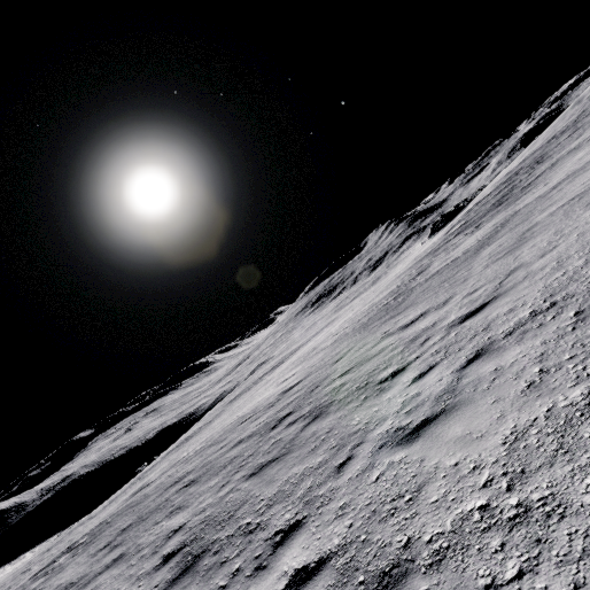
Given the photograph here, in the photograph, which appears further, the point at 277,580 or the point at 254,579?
the point at 254,579

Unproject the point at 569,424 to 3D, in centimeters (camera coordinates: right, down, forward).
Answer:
(249, 118, 347)

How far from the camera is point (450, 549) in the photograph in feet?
10.0

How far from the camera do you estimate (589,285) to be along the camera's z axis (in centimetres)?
577

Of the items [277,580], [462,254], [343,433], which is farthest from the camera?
[462,254]

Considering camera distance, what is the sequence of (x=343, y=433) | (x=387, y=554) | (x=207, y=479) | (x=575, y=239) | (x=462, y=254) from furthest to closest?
(x=462, y=254), (x=207, y=479), (x=575, y=239), (x=343, y=433), (x=387, y=554)

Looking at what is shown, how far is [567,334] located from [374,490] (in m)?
3.17

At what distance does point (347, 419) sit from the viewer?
24.5ft

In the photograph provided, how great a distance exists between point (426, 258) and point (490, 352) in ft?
65.1

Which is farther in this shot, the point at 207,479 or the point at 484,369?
the point at 207,479

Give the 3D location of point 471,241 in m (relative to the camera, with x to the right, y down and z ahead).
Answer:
(8.55, -2.56, 18.48)

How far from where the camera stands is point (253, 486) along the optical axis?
7.34m

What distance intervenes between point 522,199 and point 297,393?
15.9m

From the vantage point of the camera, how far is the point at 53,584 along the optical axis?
9.75 meters

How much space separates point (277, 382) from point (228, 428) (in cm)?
425

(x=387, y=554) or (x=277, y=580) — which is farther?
(x=277, y=580)

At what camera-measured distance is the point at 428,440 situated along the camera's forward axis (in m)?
4.79

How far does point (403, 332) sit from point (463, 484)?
24.7ft

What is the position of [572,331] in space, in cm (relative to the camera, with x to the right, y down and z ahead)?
(354, 48, 491)

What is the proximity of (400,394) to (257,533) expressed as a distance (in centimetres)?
338

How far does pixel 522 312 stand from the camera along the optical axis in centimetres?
651

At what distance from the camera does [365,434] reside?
628 centimetres

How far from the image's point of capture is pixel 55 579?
1014 cm
